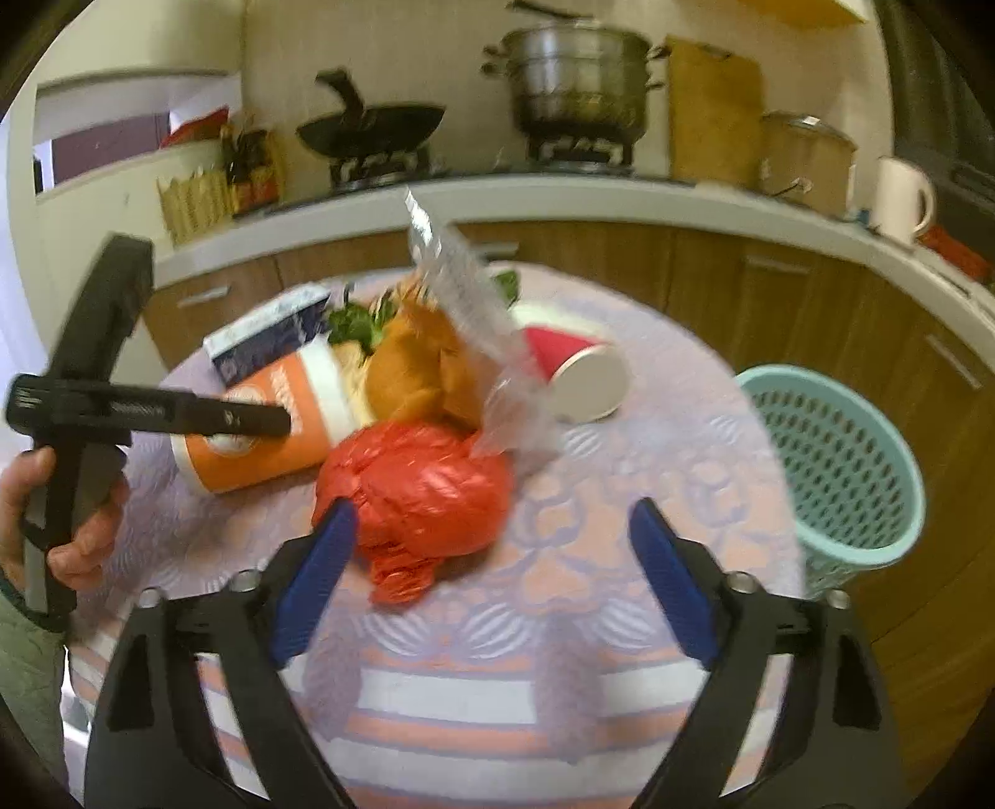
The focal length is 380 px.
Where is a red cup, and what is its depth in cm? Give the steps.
Position in the image: (585, 372)
Edges: (568, 332), (602, 417)
Apparent size = √((602 - 568)² + (417 - 332)²) = 92 px
Physical size ≈ 5.7 cm
Distance = focal length × physical size / apparent size = 380 × 5.7 / 92 = 23.5 cm
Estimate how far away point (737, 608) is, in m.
0.061
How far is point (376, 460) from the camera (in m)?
0.161
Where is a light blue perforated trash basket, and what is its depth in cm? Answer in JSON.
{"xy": [816, 447], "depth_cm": 36.7}
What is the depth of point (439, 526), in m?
0.149
